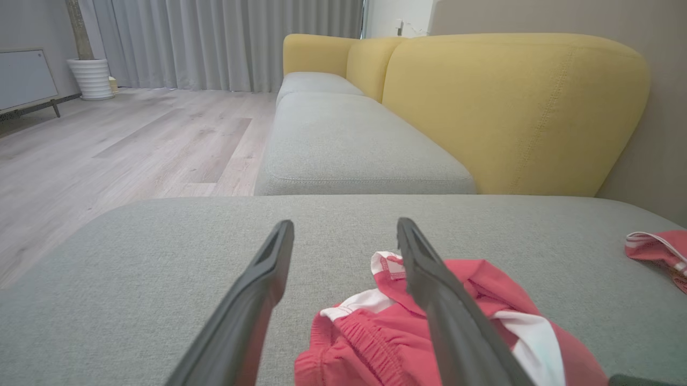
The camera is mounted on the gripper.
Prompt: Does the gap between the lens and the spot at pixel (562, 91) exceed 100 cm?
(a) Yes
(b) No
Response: b

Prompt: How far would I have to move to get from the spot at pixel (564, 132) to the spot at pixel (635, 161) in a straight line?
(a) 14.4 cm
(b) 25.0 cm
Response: b

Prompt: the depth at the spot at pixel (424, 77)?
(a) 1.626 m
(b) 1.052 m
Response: b

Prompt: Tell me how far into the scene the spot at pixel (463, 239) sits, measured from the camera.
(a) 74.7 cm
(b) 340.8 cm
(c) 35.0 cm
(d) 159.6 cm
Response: c

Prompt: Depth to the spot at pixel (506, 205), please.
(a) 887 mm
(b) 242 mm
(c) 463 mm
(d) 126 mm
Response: c

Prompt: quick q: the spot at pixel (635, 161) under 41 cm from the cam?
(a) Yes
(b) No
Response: b

